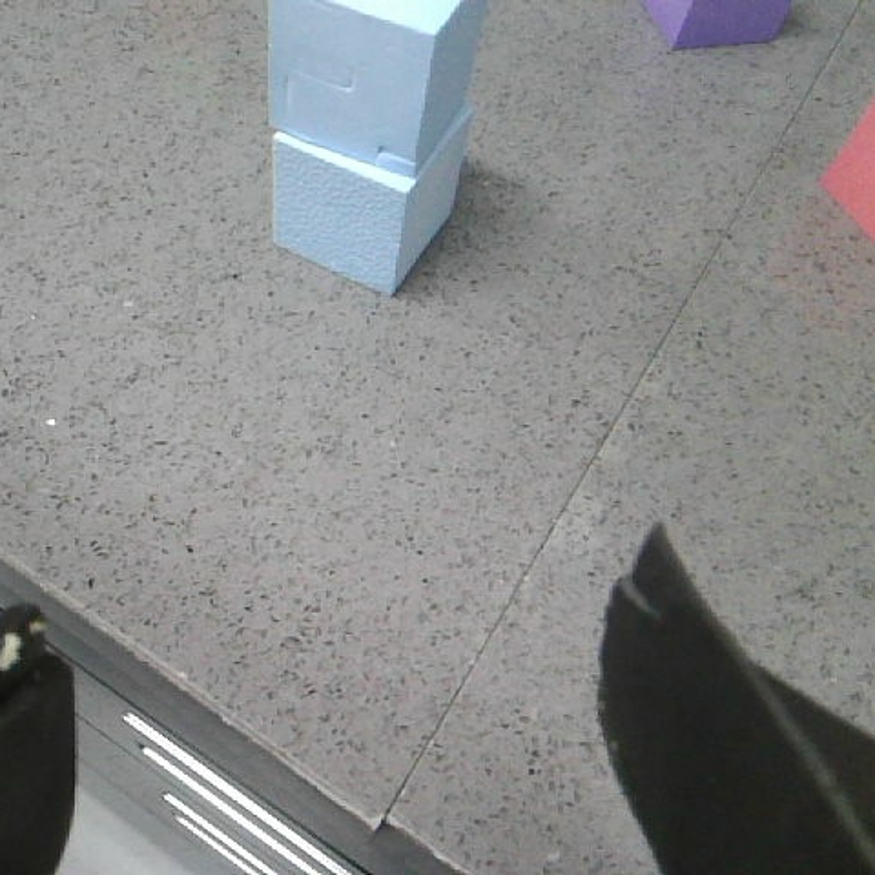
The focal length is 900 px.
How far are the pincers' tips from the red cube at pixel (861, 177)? About 0.408 meters.
